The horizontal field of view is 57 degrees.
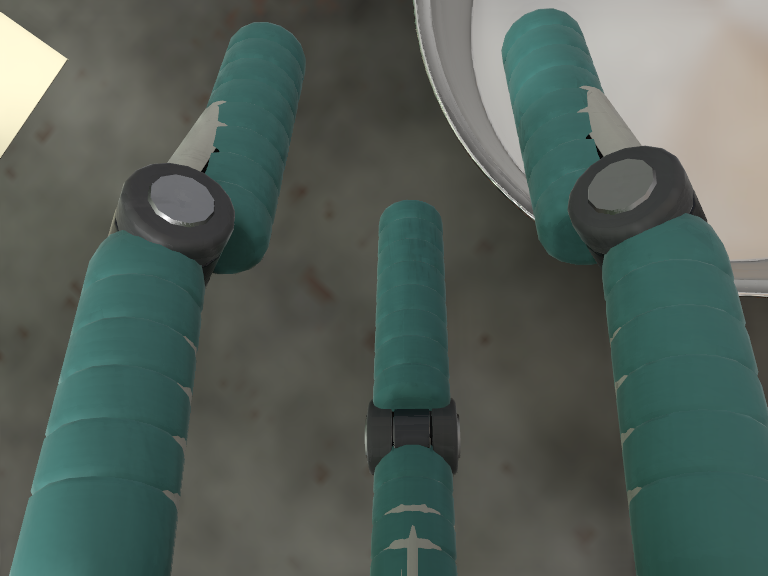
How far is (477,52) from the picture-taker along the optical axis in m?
0.192

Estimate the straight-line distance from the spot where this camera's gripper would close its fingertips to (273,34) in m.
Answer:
0.030

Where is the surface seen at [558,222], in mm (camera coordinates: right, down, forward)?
(22, -8, 90)

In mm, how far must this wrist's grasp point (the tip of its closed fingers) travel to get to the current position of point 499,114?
70

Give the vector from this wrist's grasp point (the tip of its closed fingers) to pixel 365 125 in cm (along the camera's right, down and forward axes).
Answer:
(-0.9, -2.4, 8.1)

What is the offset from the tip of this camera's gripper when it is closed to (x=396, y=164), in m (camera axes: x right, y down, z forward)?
(0.000, -0.012, 0.078)

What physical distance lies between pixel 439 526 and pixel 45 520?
66 mm

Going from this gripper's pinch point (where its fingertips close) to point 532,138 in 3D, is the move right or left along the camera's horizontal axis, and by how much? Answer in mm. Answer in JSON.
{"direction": "right", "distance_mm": 17}

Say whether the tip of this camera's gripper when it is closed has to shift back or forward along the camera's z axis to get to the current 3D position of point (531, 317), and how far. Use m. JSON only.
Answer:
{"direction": "forward", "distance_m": 0.065}

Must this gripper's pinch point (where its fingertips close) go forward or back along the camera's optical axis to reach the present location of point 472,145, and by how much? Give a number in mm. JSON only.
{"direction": "forward", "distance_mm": 33}

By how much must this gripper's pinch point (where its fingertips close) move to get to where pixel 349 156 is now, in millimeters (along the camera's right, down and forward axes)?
(-14, -14, 81)

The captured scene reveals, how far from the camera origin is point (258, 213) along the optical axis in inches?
3.70

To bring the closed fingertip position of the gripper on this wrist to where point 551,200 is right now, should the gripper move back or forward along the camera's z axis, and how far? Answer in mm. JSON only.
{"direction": "back", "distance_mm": 37}

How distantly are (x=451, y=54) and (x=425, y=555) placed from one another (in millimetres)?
120

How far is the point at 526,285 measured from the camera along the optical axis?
0.194 meters

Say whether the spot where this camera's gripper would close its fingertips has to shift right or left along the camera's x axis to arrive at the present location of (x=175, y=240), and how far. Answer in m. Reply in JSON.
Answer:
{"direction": "left", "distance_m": 0.028}

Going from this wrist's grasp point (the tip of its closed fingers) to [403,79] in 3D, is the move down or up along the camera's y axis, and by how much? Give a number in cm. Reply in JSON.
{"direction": "up", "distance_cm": 3.7}

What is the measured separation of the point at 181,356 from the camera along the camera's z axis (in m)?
0.077

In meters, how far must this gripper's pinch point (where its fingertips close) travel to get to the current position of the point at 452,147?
0.078

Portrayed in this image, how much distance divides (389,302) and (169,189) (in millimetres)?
58
